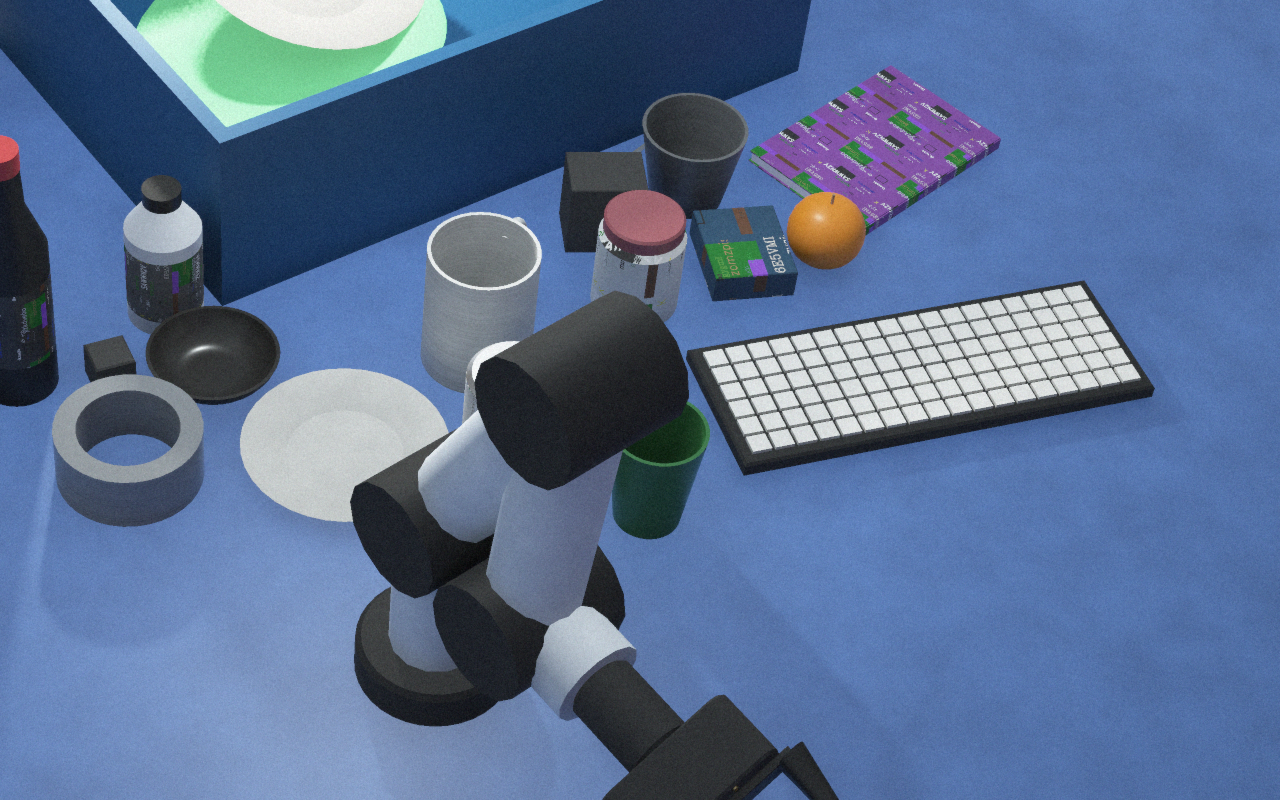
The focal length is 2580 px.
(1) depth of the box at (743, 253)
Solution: around 2.12 m
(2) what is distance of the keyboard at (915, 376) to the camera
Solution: around 2.06 m
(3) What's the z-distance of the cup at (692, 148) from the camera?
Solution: around 2.21 m
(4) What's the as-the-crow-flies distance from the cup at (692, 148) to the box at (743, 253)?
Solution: around 0.14 m
